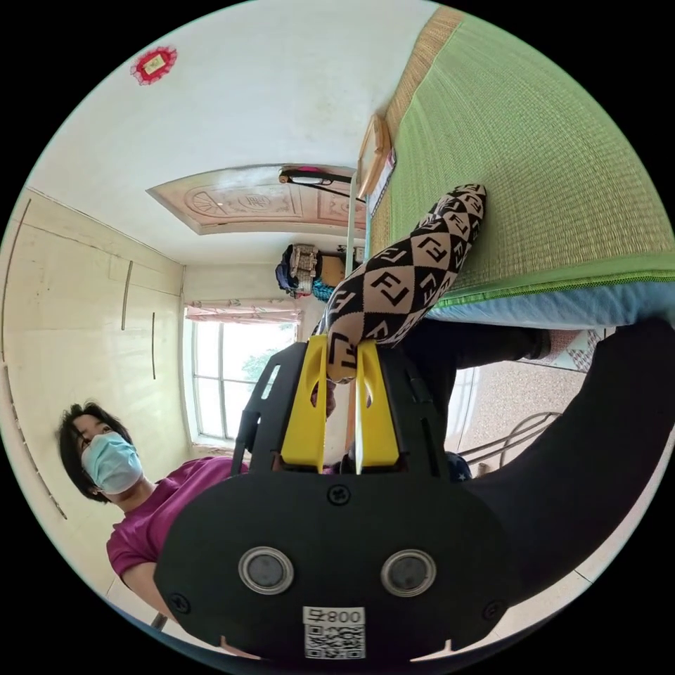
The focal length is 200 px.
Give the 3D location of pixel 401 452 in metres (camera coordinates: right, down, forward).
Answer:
(0.021, 0.037, 0.062)

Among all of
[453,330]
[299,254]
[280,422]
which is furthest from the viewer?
[299,254]

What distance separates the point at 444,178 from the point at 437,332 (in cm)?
42.0

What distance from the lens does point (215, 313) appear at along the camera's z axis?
10.297 ft

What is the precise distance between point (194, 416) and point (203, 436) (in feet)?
1.687

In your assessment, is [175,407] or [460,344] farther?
[175,407]

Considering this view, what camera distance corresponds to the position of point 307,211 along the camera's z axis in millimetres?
1847

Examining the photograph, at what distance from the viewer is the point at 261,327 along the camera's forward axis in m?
3.461

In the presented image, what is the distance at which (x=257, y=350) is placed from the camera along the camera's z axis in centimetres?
353.8

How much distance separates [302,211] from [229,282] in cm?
201.9

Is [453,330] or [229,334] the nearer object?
[453,330]

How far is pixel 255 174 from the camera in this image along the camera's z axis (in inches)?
46.08

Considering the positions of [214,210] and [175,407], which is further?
[175,407]

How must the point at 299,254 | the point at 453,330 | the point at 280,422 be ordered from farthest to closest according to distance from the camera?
the point at 299,254 > the point at 453,330 > the point at 280,422

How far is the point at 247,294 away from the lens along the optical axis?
3162 millimetres

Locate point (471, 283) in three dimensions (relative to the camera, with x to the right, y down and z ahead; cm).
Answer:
(24.4, -11.6, 31.9)

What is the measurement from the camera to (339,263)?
2692 millimetres

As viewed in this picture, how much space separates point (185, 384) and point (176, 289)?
186.5 centimetres

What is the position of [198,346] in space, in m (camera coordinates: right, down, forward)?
(-2.875, 0.031, 3.388)

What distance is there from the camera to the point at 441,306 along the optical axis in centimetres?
42.8

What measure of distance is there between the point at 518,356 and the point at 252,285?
140.36 inches

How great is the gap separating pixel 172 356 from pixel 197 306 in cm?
110.3

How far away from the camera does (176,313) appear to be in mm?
2943
